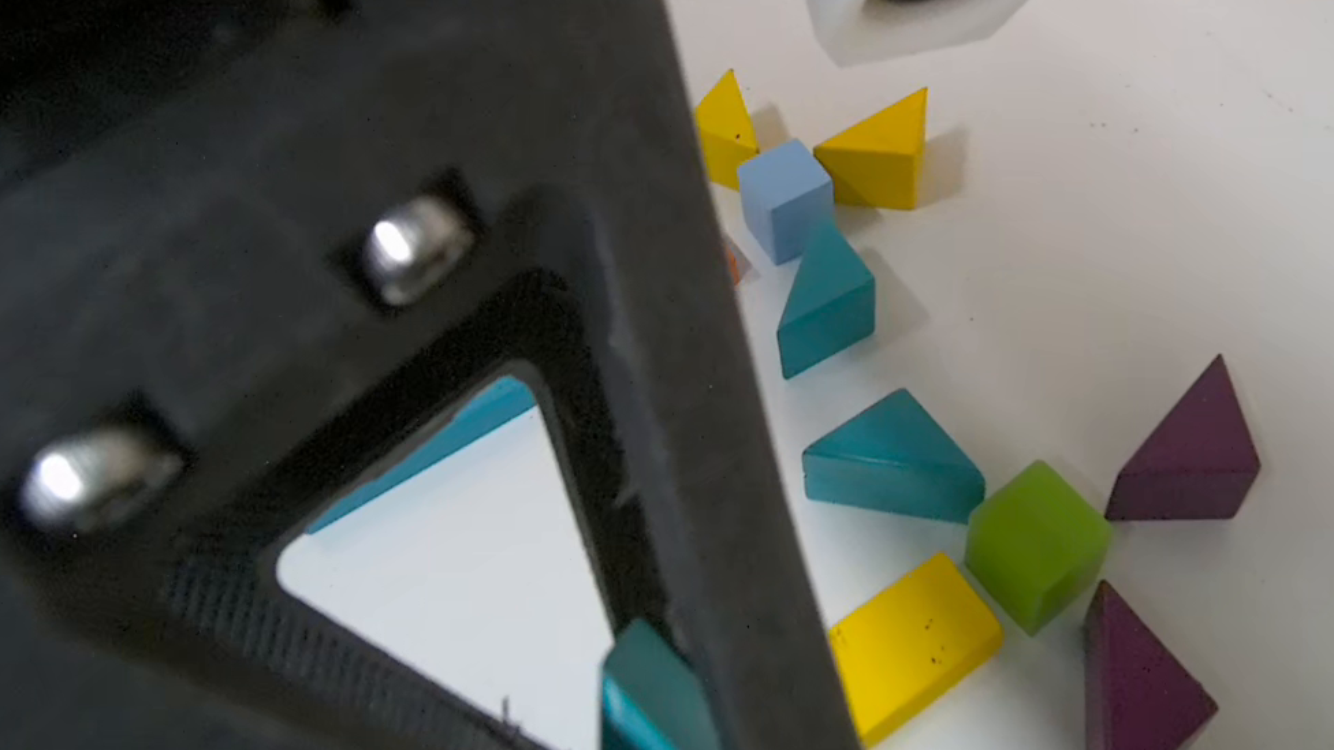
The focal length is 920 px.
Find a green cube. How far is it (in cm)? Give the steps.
Location: (1039, 536)
Endpoints: (985, 591), (1082, 500)
Size in pixels = sqrt((1082 - 985)^2 + (591 - 500)^2) = 133 px
Actual size ≈ 3.8 cm
Distance = focal length * actual size / size in pixels = 920 * 3.8 / 133 = 26.3 cm
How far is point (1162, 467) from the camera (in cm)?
27.7
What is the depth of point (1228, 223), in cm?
36.9
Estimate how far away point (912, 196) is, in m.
0.39
